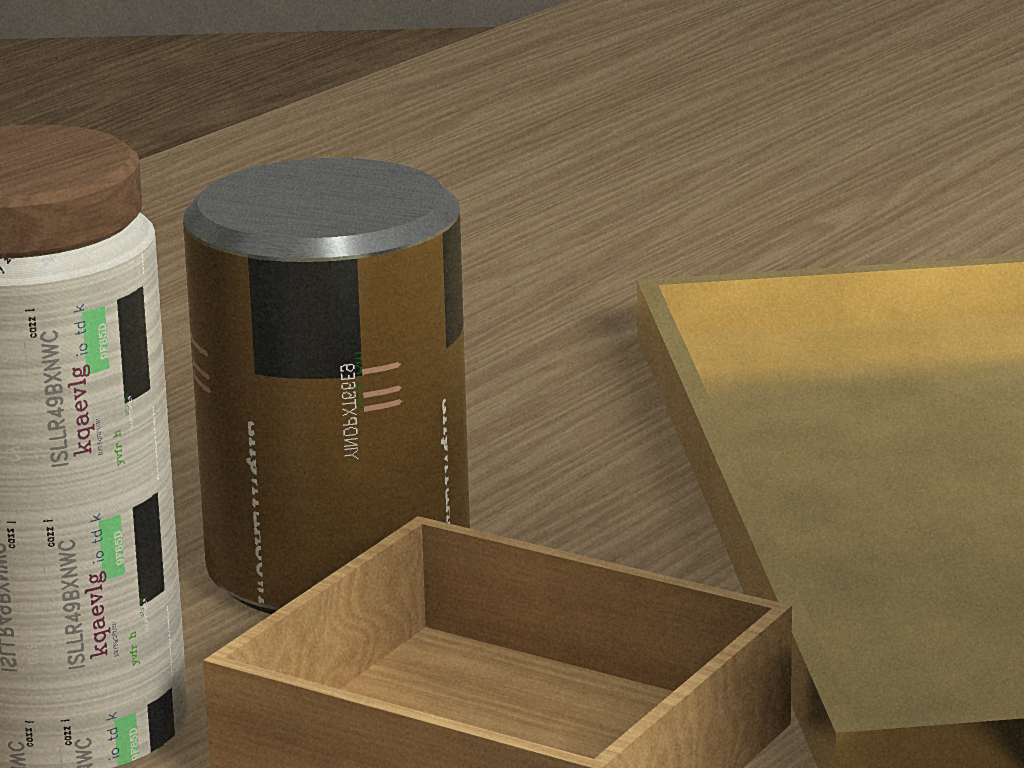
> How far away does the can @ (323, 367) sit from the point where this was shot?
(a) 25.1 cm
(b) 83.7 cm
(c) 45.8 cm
(b)
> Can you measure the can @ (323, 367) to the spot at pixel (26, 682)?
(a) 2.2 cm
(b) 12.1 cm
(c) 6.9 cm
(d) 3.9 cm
(b)
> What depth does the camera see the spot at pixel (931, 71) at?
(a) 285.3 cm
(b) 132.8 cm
(b)
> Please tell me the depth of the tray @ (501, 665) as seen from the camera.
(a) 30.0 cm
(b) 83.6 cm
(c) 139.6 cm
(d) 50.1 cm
(b)
